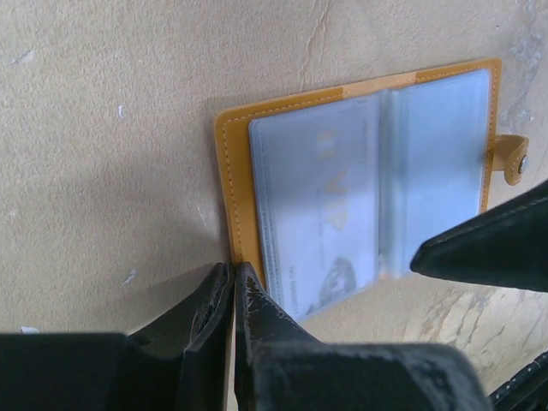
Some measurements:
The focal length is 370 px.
How far back from the lens is the thin grey-silver card @ [314, 215] (mm)?

About 156 mm from the camera.

How far away from the viewer does the spot at pixel [260, 157] sit (mm)?

The spot at pixel [260, 157] sits about 137 mm away.

does the spot at pixel [15, 61] sit closer to the lens than the spot at pixel [119, 239] does

Yep.

how far away is the spot at pixel [4, 20] from the camera in this shot
I need it in mm.

The depth is 94 mm.

How far away from the viewer does the spot at pixel [372, 223] sit (mm)?

175 mm.

Which is further into the scene, the spot at pixel [499, 131] or the spot at pixel [15, 263]?

It's the spot at pixel [499, 131].

